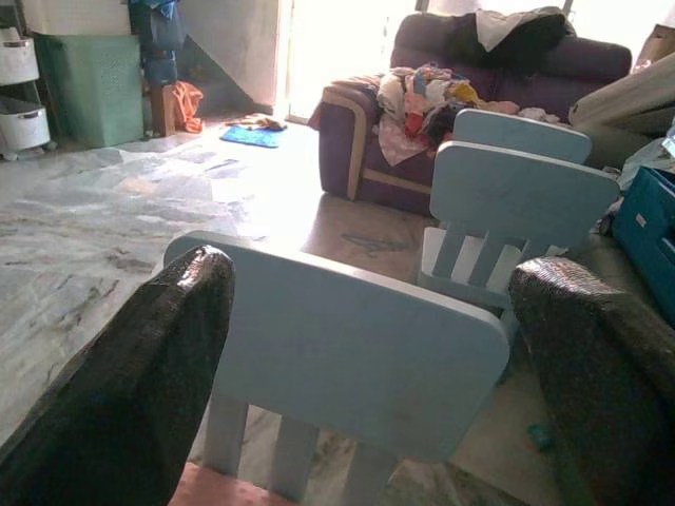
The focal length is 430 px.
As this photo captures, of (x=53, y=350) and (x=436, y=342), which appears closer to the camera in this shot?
(x=436, y=342)

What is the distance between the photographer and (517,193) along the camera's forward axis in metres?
0.893

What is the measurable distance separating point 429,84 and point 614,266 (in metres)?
1.168

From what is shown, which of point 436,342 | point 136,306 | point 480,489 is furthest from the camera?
point 480,489

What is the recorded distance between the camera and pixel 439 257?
1.028m

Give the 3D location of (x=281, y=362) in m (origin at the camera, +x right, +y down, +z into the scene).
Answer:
(-0.061, 0.124, 0.449)

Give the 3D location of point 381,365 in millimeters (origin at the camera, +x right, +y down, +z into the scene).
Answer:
(42, 120, 424)

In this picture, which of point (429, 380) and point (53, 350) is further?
point (53, 350)

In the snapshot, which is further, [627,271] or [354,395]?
[627,271]

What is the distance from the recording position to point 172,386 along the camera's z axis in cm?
6.8

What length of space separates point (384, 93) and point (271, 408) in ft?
5.338

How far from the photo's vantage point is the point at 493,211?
3.040 feet

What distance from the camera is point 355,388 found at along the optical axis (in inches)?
17.25

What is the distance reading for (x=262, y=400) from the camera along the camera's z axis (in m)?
0.471

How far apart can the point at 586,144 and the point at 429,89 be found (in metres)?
0.851

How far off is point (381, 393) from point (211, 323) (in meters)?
0.379

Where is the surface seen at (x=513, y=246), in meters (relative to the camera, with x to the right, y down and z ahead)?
(0.416, 0.003, 1.018)

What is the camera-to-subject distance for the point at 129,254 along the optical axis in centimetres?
142.4

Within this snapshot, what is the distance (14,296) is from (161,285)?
1425mm

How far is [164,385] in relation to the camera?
6.5 centimetres

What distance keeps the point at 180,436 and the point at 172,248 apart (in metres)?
0.399

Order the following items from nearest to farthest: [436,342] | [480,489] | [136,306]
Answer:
[136,306]
[436,342]
[480,489]

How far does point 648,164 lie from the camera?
131.3 centimetres
